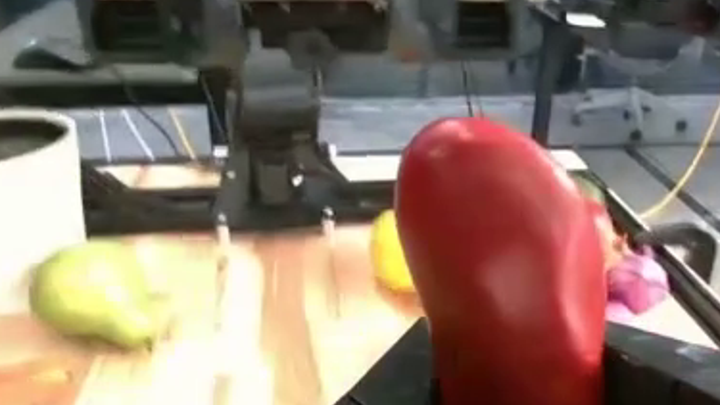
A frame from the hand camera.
How far away from the viewer does the spot at pixel 350,363 sit? Tell me briefly. -> 0.48 m from the camera.
Camera-to-red chilli pepper at pixel 504,292 range? Answer in a sentence. -> Its depth is about 0.07 m.
Any idea how far the spot at pixel 669,112 is from the spot at pixel 672,2? Tell me briefly. -> About 1.52 m apart.
Taking 1 m as the threshold, is the spot at pixel 661,158 beyond it from the camera? -> yes
If I'm looking through this camera, how far away is the spot at pixel 672,2? Tell me briefly. -> About 2.25 m.
